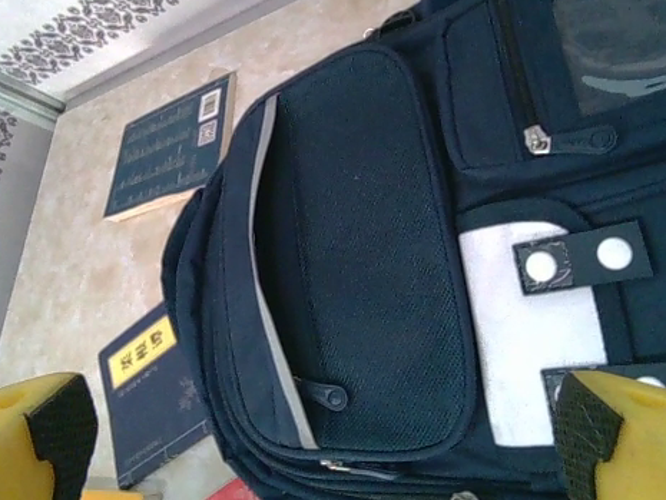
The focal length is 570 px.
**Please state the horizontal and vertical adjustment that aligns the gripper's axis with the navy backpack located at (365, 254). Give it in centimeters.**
You'd move 2.5 centimeters to the right and 10.3 centimeters down.

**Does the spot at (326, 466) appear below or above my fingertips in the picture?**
The spot at (326, 466) appears below the fingertips in the picture.

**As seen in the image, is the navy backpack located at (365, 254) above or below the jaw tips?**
In the image, the navy backpack located at (365, 254) is above the jaw tips.

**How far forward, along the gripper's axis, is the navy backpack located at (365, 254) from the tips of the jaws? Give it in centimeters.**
Close to 20.8 centimeters.

